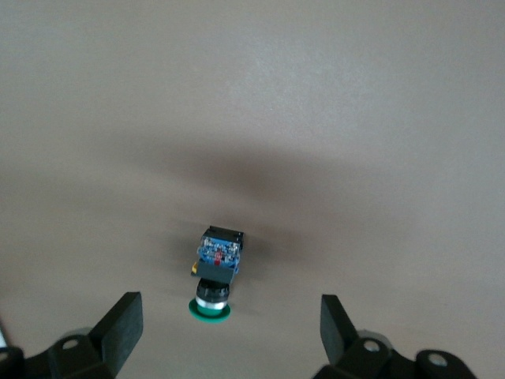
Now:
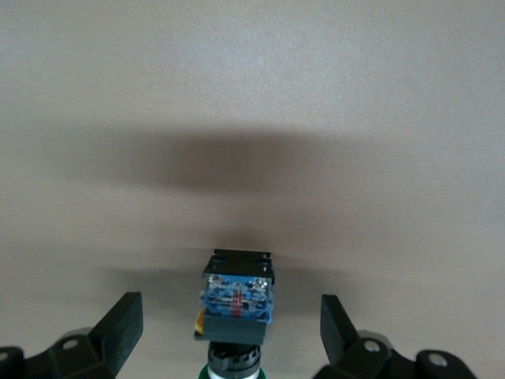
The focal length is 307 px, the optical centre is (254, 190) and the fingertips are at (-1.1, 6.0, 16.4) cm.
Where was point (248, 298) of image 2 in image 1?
[225, 254]
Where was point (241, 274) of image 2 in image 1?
[223, 239]
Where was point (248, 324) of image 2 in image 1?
[223, 270]
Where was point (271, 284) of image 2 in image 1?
[240, 249]
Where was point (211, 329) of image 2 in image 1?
[201, 271]
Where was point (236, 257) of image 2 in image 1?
[222, 231]
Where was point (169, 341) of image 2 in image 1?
[173, 281]
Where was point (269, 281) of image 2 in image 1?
[238, 246]
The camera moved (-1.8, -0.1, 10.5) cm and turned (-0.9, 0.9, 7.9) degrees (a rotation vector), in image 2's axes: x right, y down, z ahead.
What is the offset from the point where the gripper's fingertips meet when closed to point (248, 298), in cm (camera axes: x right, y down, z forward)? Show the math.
Match in image 1: (225, 254)
Lens distortion: small
Without the rotation = (225, 254) rotated by (0.9, -0.9, -7.9) degrees = (229, 253)
Shift in y = 253 - 298 = -45 px
Pixels from centre = 253 - 190 = 63 px
Depth = (focal length · move down - pixels from centre · move ahead) / shift = (307 · (-0.1) - 63 · 10.5) / (-45) = (-30.7 - 661.5) / (-45) = -692.2 / (-45) = 15.4 cm
Right of the camera = (x - centre x) · depth / focal length = (248 - 254) · 15.4 / 307 = -0.3 cm
Down from the camera = (y - centre y) · depth / focal length = (298 - 190) · 15.4 / 307 = 5.4 cm
Offset = (right, down, depth) - fingertips = (-0.3, 5.4, 15.4) - (-1.1, 6.0, 16.4) = (0.8, -0.6, -1.0) cm
Is that point where the fingertips would close? yes
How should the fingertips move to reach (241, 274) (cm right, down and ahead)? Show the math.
Match in image 1: (223, 239)
Lens distortion: small
Without the rotation = (223, 239) rotated by (0.9, -0.9, -7.9) degrees = (225, 238)
Shift in y = 238 - 274 = -36 px
Pixels from centre = 238 - 190 = 48 px
Depth = (focal length · move down - pixels from centre · move ahead) / shift = (307 · (-0.1) - 48 · 10.5) / (-36) = (-30.7 - 504) / (-36) = -534.7 / (-36) = 14.9 cm
Right of the camera = (x - centre x) · depth / focal length = (241 - 254) · 14.9 / 307 = -0.6 cm
Down from the camera = (y - centre y) · depth / focal length = (274 - 190) · 14.9 / 307 = 4.1 cm
Offset = (right, down, depth) - fingertips = (-0.6, 4.1, 14.9) - (-1.1, 6.0, 16.4) = (0.5, -1.9, -1.5) cm
Is that point where the fingertips would close? no
